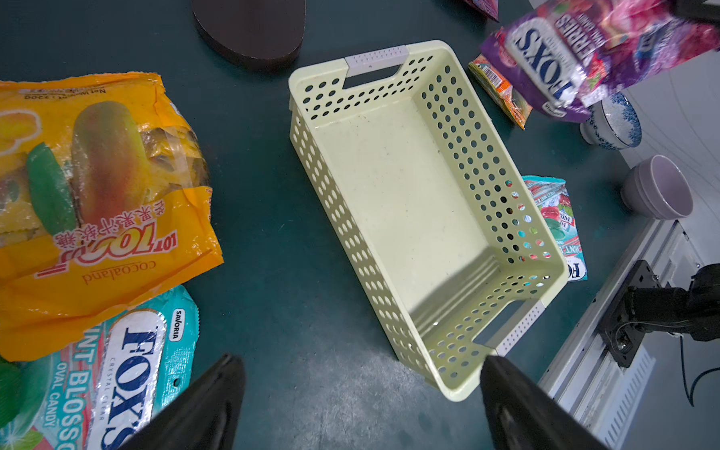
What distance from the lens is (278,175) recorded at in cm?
28.6

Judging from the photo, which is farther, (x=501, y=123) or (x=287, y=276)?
(x=501, y=123)

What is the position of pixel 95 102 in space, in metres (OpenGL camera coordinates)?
(-0.183, 0.079, -0.186)

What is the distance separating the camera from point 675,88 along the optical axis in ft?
1.631

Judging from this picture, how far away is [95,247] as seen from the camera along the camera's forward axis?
0.609ft

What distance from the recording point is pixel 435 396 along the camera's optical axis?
29.7 centimetres

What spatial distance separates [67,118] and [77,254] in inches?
3.34

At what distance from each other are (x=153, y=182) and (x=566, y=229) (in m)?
0.514

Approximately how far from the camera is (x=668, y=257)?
20.60 inches

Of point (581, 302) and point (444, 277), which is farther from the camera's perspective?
point (581, 302)

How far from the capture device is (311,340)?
26.5 cm

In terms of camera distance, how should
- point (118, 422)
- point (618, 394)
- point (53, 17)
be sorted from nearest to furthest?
point (118, 422)
point (53, 17)
point (618, 394)

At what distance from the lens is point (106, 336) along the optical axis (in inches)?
7.67

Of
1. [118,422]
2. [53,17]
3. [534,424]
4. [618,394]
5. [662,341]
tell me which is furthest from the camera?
[662,341]

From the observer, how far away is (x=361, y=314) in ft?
0.941

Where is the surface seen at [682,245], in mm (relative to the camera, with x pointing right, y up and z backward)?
(673, -39, -552)

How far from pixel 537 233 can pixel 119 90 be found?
409 mm

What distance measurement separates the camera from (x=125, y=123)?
0.192 meters

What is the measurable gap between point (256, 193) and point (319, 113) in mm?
105

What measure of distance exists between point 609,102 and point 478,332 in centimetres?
52.6

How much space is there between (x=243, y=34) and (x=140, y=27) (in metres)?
0.097

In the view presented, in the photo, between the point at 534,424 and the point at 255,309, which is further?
the point at 255,309

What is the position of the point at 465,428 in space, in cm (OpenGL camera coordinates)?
(11.7, -21.2, -30.2)
